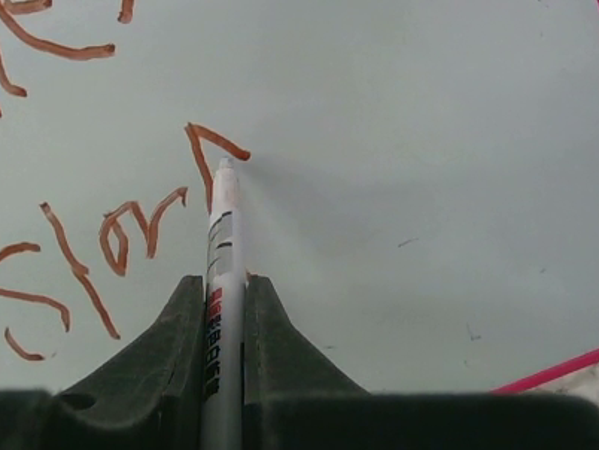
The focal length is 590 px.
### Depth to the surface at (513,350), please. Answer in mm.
238

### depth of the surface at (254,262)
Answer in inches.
8.5

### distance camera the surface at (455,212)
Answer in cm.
20.8

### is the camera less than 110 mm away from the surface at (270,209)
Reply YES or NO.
NO

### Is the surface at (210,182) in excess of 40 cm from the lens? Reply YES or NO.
NO

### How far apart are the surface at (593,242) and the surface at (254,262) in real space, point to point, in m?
0.122

